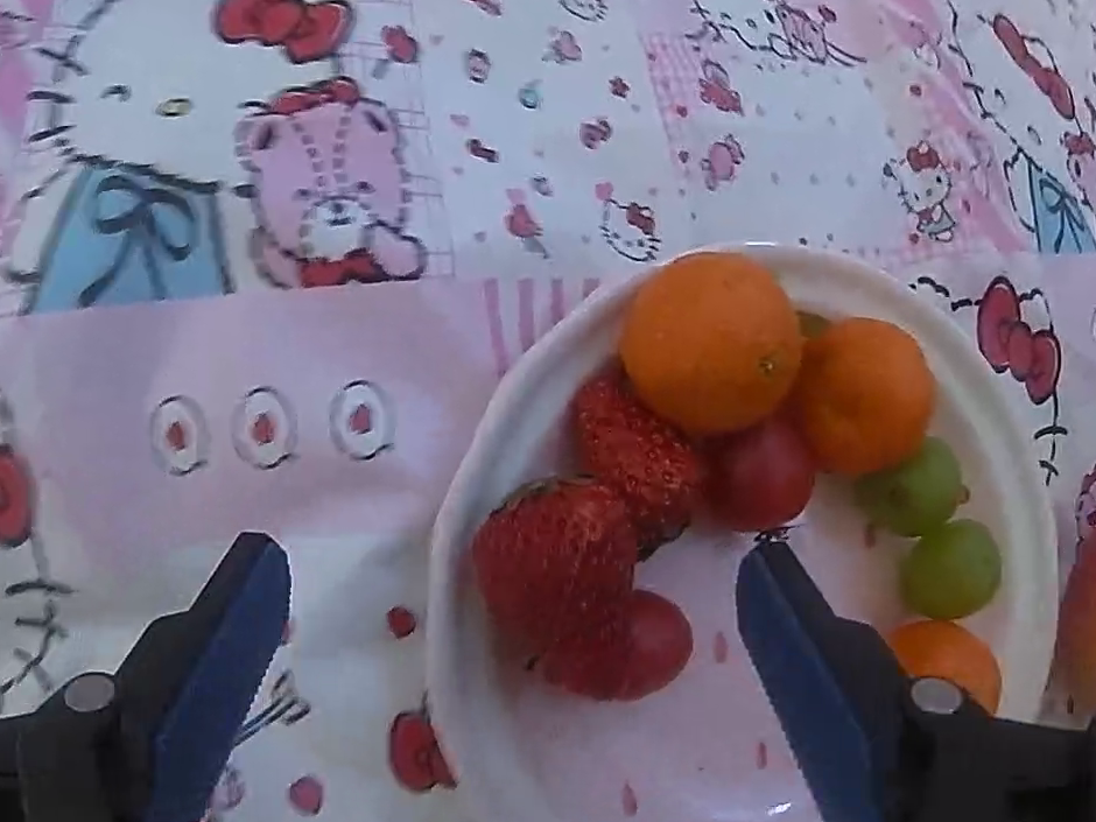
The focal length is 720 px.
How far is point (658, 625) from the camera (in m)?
0.16
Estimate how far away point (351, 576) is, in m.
0.16
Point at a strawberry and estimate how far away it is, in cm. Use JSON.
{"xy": [632, 451], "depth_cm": 16.4}
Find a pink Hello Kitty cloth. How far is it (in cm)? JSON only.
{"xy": [275, 5], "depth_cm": 19.1}
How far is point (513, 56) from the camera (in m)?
0.20
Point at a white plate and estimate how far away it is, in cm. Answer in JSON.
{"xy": [665, 820], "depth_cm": 16.0}
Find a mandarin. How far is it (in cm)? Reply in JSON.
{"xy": [710, 346], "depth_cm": 15.6}
